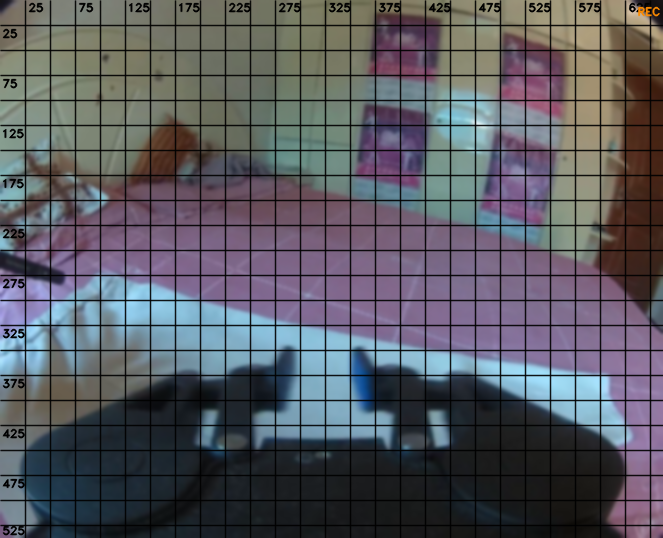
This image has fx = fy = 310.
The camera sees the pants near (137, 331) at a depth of 362 mm.
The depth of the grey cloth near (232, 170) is 1228 mm.
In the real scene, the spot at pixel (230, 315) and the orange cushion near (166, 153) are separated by 952 mm, point to point.
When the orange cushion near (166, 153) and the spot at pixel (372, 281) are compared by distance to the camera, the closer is the spot at pixel (372, 281).
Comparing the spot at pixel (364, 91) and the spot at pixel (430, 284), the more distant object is the spot at pixel (364, 91).
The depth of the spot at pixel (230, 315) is 432 mm.
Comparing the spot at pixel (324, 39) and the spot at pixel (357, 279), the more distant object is the spot at pixel (324, 39).
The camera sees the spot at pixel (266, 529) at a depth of 36 mm.
